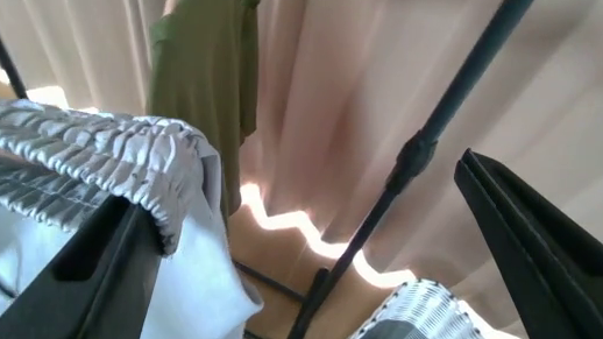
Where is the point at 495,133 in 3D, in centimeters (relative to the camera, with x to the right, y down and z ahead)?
(30.9, -5.7, 61.1)

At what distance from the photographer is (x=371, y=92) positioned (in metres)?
0.627

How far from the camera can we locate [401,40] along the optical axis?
0.537 metres

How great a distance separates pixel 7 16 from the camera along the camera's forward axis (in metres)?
0.794

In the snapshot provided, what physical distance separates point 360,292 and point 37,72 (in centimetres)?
103.0

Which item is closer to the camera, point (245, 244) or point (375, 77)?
point (375, 77)

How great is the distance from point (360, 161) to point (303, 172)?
159 millimetres

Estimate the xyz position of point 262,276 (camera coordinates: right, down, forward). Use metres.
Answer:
(-0.108, 0.297, 1.043)

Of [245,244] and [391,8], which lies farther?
[245,244]

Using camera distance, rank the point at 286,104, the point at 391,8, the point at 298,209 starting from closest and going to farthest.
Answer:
1. the point at 391,8
2. the point at 286,104
3. the point at 298,209

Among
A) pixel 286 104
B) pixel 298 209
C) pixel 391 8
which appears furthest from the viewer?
pixel 298 209

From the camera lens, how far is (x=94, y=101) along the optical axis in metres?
0.938

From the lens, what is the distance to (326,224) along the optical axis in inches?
40.41

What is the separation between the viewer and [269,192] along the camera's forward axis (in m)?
1.006

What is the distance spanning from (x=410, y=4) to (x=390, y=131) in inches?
9.30

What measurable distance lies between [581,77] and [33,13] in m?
0.955

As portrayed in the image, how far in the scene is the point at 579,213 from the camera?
0.690m

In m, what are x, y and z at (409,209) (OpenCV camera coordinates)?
(0.240, 0.089, 0.853)

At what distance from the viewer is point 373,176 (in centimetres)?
79.9

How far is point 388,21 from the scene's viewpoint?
0.522m

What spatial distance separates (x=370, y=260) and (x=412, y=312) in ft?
1.156
